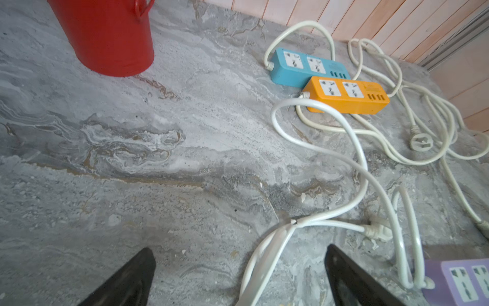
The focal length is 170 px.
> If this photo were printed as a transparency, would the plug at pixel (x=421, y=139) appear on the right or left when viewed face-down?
left
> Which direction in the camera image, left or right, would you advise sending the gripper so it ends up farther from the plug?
left
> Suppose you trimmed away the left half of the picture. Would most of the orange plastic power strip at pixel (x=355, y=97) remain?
yes
